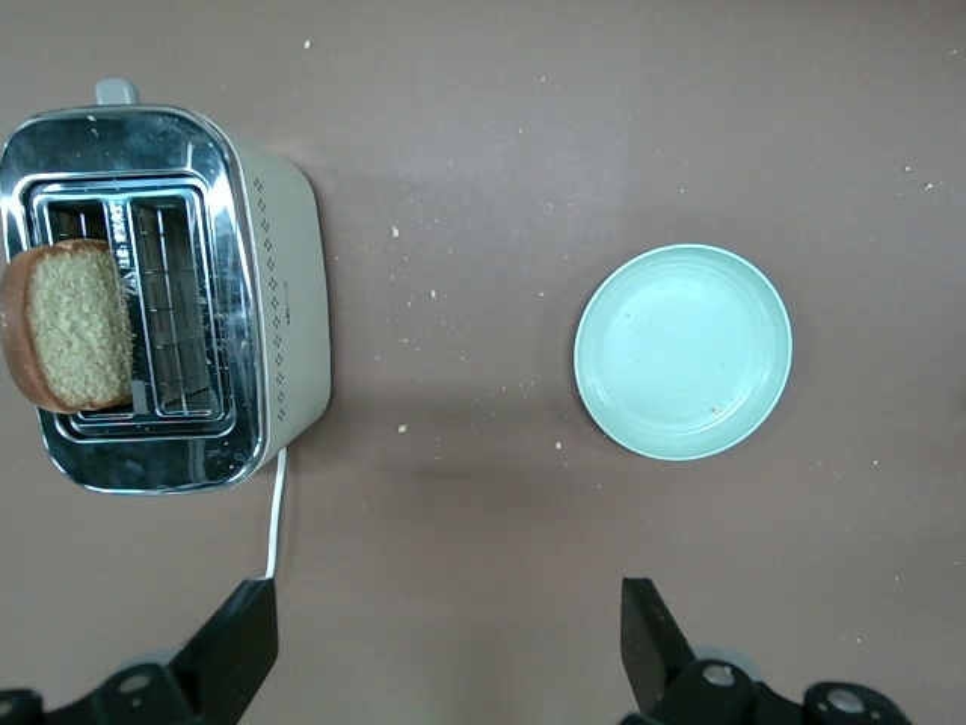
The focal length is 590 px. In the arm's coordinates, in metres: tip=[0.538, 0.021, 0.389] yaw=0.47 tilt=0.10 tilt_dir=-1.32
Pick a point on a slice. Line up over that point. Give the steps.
Slice: pixel (65, 325)
Going straight down, the gripper lands at: (486, 356)
Gap right in the picture ≈ -0.244 m
Gap up in the picture ≈ 0.057 m
Picture right, in the arm's axes = (cos(yaw), sin(yaw)) = (cos(0.47), sin(0.47)) = (0.892, 0.453)
Picture up, in the arm's axes = (-sin(yaw), cos(yaw)) = (-0.453, 0.892)
Move = gap right × picture right + gap up × picture up = -0.244 × (0.892, 0.453) + 0.057 × (-0.453, 0.892) = (-0.243, -0.060) m
Target = tip + move = (0.538, 0.021) + (-0.243, -0.060) = (0.295, -0.039) m
Length of the move = √((-0.243)² + (-0.060)²) = 0.250 m
Lined up already (within 0.02 m)? 0.250 ≥ 0.02, so no
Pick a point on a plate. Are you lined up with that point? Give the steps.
Plate: pixel (682, 348)
Going straight down, the gripper lands at: (486, 356)
Gap right in the picture ≈ 0.183 m
Gap up in the picture ≈ 0.006 m
Picture right, in the arm's axes = (cos(yaw), sin(yaw)) = (cos(0.47), sin(0.47)) = (0.892, 0.453)
Picture up, in the arm's axes = (-sin(yaw), cos(yaw)) = (-0.453, 0.892)
Move = gap right × picture right + gap up × picture up = 0.183 × (0.892, 0.453) + 0.006 × (-0.453, 0.892) = (0.161, 0.088) m
Target = tip + move = (0.538, 0.021) + (0.161, 0.088) = (0.699, 0.109) m
Length of the move = √(0.161² + 0.088²) = 0.183 m
Lined up (within 0.02 m)? 0.183 ≥ 0.02, so no
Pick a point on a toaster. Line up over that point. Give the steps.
Toaster: pixel (206, 218)
Going straight down, the gripper lands at: (486, 356)
Gap right in the picture ≈ -0.164 m
Gap up in the picture ≈ 0.118 m
Picture right, in the arm's axes = (cos(yaw), sin(yaw)) = (cos(0.47), sin(0.47)) = (0.892, 0.453)
Picture up, in the arm's axes = (-sin(yaw), cos(yaw)) = (-0.453, 0.892)
Move = gap right × picture right + gap up × picture up = -0.164 × (0.892, 0.453) + 0.118 × (-0.453, 0.892) = (-0.200, 0.031) m
Target = tip + move = (0.538, 0.021) + (-0.200, 0.031) = (0.338, 0.052) m
Length of the move = √((-0.200)² + 0.031²) = 0.202 m
Lined up already (within 0.02 m)? 0.202 ≥ 0.02, so no
